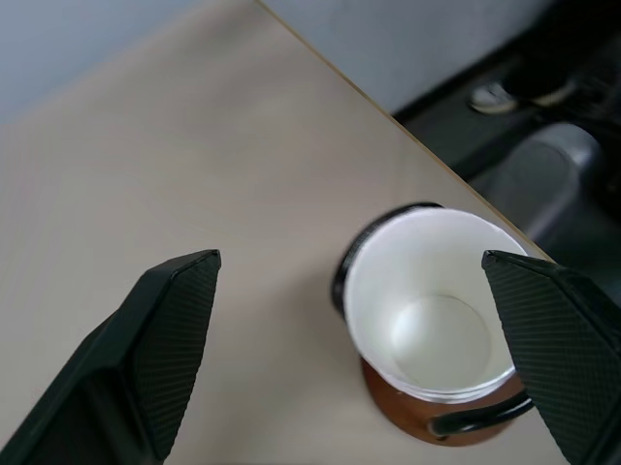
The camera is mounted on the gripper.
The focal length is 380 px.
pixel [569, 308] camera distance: 0.070m.
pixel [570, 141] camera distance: 0.436m.
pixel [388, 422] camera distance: 0.251m.
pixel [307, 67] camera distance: 0.433m.
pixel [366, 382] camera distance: 0.263m.
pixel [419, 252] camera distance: 0.199m.
